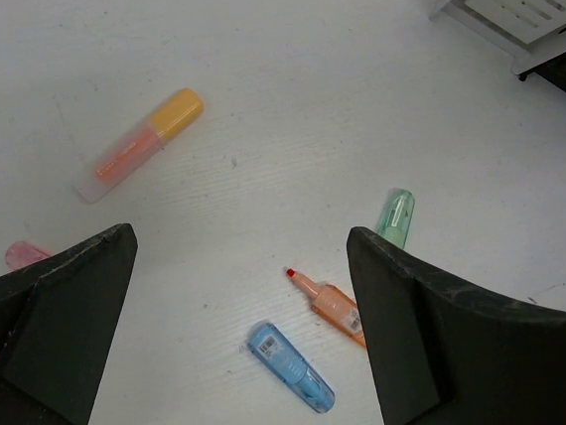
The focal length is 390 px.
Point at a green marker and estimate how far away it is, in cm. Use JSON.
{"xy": [394, 221], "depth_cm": 33.7}
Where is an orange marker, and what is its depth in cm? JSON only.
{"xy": [331, 303], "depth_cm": 31.5}
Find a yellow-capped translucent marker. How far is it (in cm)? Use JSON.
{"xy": [169, 119], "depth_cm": 30.8}
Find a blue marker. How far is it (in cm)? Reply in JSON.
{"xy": [268, 345], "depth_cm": 30.2}
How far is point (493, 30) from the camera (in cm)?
37.5
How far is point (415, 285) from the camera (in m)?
0.087
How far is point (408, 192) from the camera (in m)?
0.345
